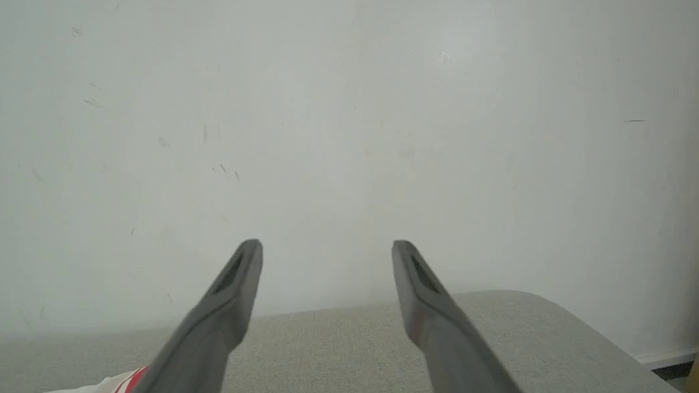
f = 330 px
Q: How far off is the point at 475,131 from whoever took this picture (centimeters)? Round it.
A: About 50 cm
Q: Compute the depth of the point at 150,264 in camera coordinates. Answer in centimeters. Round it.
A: About 51 cm
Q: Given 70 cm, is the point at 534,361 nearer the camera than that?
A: Yes
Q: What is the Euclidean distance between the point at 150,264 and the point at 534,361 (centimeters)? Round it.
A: About 54 cm
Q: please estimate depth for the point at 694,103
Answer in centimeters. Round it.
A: About 52 cm
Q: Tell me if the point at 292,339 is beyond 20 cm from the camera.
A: Yes
